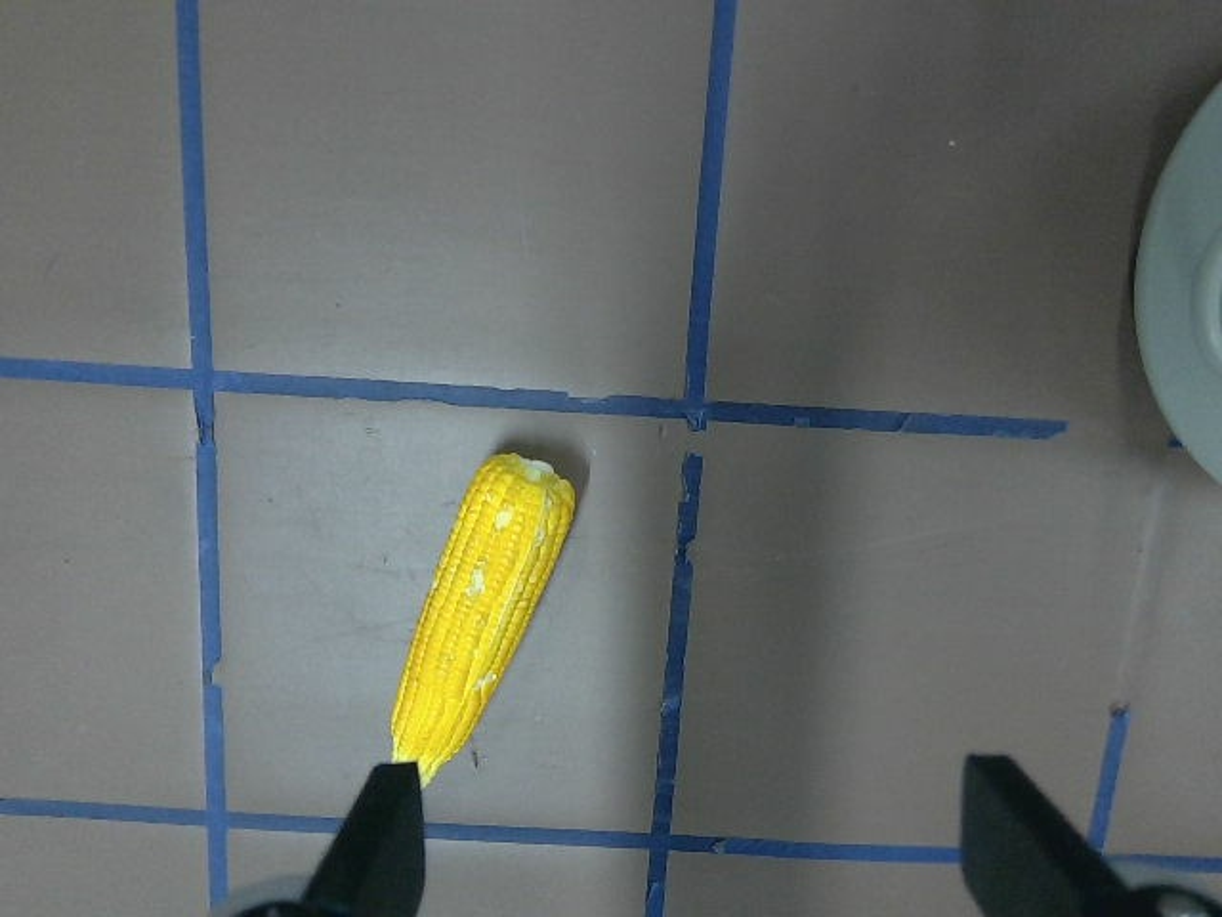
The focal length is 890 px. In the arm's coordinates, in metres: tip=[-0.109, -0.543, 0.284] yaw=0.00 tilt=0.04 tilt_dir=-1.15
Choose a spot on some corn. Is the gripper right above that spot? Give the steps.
Corn: pixel (516, 514)
Spot straight below the gripper: (635, 491)
Offset right in the image ≈ -0.055 m
Offset up in the image ≈ -0.001 m
Image right, in the arm's axes = (cos(yaw), sin(yaw)) = (cos(0.00), sin(0.00)) = (1.000, 0.000)
Image up, in the arm's axes = (-sin(yaw), cos(yaw)) = (0.000, 1.000)
Move = offset right × image right + offset up × image up = -0.055 × (1.000, 0.000) + (-0.001) × (0.000, 1.000) = (-0.055, -0.001) m
Target = tip + move = (-0.109, -0.543) + (-0.055, -0.001) = (-0.164, -0.544) m
Length of the move = √((-0.055)² + (-0.001)²) = 0.055 m
Lined up (within 0.02 m)? 0.055 ≥ 0.02, so no
